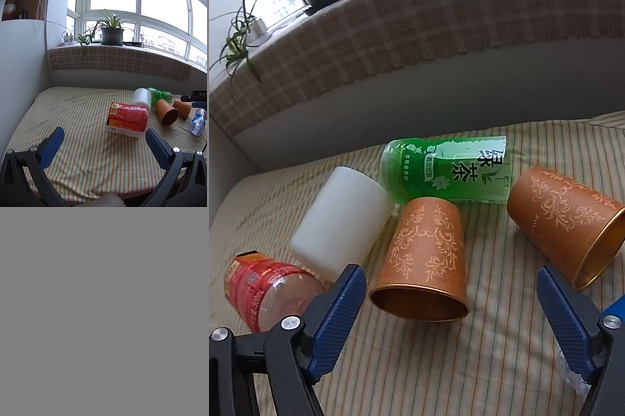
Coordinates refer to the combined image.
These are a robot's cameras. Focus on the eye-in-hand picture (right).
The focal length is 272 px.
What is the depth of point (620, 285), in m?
0.175
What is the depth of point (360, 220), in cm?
22.5
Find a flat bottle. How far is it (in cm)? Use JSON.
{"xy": [270, 290], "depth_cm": 16.9}
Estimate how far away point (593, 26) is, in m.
0.274
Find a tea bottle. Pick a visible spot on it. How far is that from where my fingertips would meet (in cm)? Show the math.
Where the fingertips would meet: at (454, 270), depth ≈ 12.9 cm
Tea bottle: at (446, 169), depth ≈ 22.7 cm
Forward = object depth - fingertip depth = 22.7 - 12.9 = 9.8 cm
Right of the fingertips ≈ -0.5 cm
Down from the fingertips ≈ -5.9 cm
Distance = √(forward² + right² + down²) = √(9.8² + (-0.5)² + (-5.9)²) = 11.4 cm
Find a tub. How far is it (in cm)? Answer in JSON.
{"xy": [342, 222], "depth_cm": 21.5}
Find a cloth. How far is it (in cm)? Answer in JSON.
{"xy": [457, 387], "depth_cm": 16.7}
